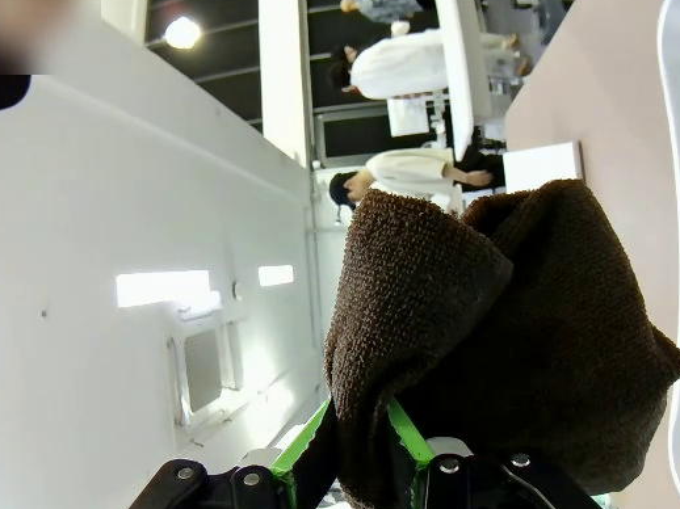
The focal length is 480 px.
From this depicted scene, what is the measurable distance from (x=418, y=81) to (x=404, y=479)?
3939 millimetres

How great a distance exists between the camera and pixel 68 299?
1.899 meters

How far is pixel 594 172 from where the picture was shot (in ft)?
1.712

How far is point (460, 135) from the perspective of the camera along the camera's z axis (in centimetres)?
199.4

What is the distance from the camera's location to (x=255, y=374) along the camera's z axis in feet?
12.887

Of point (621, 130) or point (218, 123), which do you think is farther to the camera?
point (218, 123)

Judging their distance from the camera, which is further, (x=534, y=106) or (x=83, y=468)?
(x=83, y=468)

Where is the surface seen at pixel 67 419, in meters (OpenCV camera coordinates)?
(-1.187, 0.705, 1.767)

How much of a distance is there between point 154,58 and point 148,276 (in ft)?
4.602

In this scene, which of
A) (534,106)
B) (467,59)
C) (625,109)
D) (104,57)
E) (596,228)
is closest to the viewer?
(596,228)

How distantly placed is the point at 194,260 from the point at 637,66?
306.9 centimetres

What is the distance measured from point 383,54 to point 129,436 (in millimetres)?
3313

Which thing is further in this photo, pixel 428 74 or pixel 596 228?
pixel 428 74

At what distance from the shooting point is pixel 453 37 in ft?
6.024

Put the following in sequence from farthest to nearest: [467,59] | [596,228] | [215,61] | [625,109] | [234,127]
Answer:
[215,61]
[234,127]
[467,59]
[625,109]
[596,228]

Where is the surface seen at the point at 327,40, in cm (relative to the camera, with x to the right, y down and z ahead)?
(-17.1, -293.1, 611.4)

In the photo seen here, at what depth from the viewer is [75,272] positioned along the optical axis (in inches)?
77.49

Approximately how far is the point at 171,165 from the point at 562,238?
310.6cm

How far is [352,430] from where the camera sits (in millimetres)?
128

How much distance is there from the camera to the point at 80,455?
1796 mm

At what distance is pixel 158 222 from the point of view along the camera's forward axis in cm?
275.5

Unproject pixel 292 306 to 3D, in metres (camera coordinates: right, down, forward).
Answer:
(-0.513, 0.553, 5.103)

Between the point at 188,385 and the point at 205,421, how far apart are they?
334 millimetres
